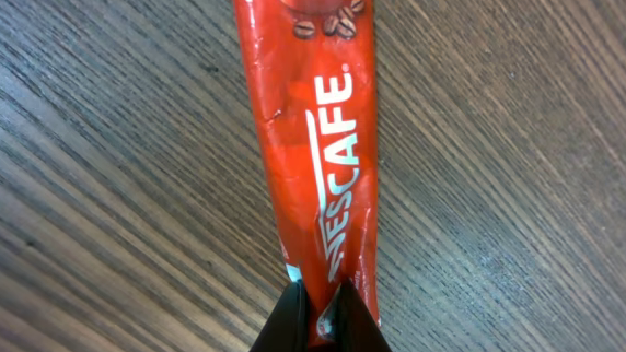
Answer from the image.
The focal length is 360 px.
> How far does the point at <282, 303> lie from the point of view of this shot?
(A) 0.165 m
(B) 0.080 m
(B) 0.080 m
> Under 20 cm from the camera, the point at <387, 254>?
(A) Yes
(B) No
(A) Yes
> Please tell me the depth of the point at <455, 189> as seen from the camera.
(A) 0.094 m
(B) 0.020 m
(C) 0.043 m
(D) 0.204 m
(A) 0.094 m
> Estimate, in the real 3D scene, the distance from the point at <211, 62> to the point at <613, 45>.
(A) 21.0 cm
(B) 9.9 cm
(B) 9.9 cm
